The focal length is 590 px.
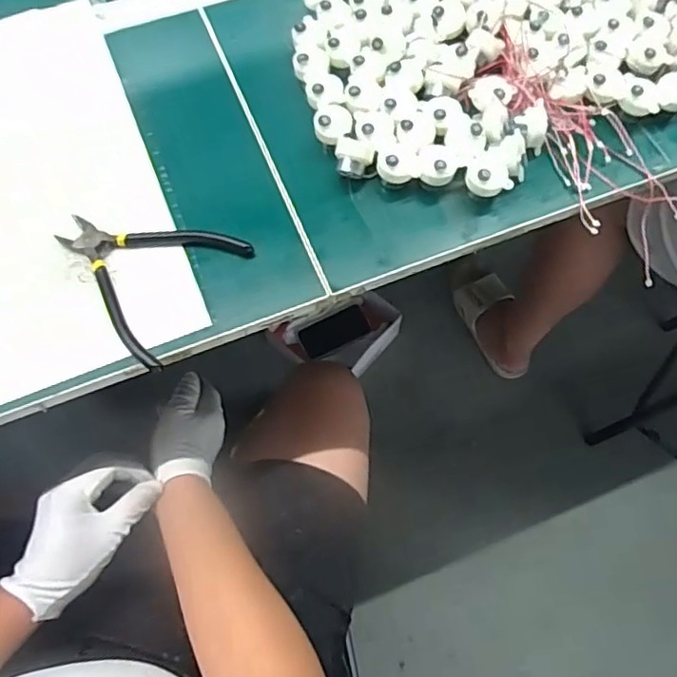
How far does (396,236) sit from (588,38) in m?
0.257

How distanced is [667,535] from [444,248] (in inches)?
34.16

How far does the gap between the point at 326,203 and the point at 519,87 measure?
20.0 cm

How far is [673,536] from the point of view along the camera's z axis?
1.044m

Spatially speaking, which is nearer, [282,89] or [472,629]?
[282,89]

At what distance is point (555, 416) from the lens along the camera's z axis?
114.3 centimetres

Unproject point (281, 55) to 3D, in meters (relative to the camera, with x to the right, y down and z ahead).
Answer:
(-0.054, -0.272, 0.568)

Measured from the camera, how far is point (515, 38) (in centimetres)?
52.9

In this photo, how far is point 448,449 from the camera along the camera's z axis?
116.2cm

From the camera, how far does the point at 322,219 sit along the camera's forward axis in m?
0.502

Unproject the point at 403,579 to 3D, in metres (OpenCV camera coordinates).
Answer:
(0.117, 0.432, 1.058)

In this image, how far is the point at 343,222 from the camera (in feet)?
1.639

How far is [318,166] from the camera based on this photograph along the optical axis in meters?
0.519

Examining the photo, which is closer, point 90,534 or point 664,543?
point 90,534

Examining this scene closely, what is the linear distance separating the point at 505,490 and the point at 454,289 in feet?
1.300

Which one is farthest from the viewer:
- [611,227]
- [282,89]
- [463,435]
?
[463,435]

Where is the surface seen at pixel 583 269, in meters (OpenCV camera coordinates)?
(0.434, -0.122, 1.048)

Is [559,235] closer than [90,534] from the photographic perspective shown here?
No

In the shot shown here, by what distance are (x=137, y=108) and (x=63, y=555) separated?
1.275 feet

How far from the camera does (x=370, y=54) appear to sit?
1.716 feet

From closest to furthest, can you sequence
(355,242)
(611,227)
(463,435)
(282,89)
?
1. (355,242)
2. (282,89)
3. (611,227)
4. (463,435)

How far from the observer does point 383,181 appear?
495 mm

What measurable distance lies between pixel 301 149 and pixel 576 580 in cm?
90.2
